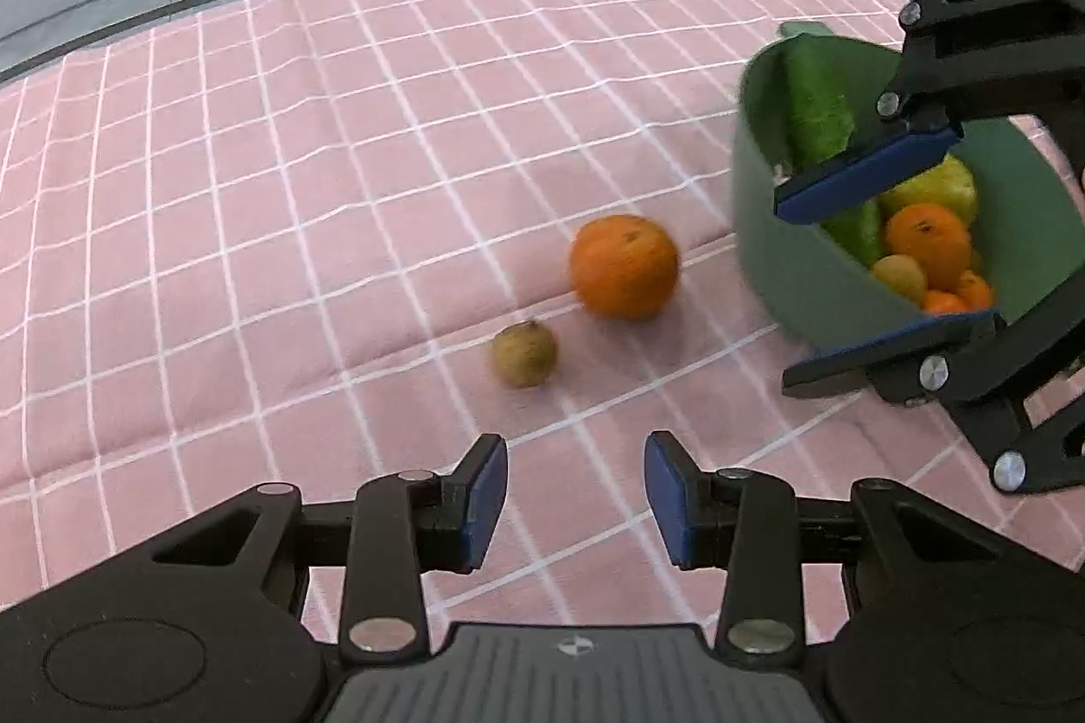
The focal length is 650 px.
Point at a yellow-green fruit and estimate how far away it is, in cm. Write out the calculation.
Pixel: (525, 351)
Edge pixels: (493, 360), (557, 350)
Size in pixels = √((557 − 493)² + (360 − 350)²) = 65 px
True size ≈ 2.5 cm
Distance from the camera = focal length × true size / size in pixels = 650 × 2.5 / 65 = 25.0 cm
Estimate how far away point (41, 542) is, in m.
0.174
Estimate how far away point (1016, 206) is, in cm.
28.5
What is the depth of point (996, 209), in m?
0.296
